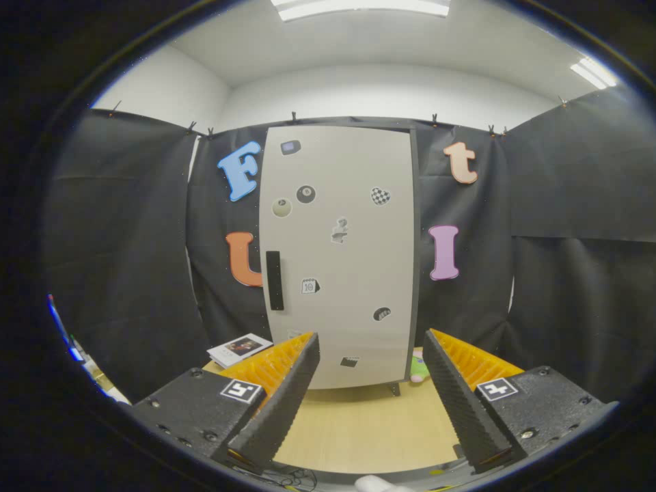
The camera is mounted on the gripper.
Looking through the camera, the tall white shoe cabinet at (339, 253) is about 47.9 cm away.
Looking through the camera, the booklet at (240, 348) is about 76.8 cm away.
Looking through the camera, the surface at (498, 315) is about 90.4 cm away.
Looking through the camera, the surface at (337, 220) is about 47.4 cm away.
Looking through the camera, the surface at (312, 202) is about 46.8 cm away.
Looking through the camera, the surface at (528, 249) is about 77.7 cm away.
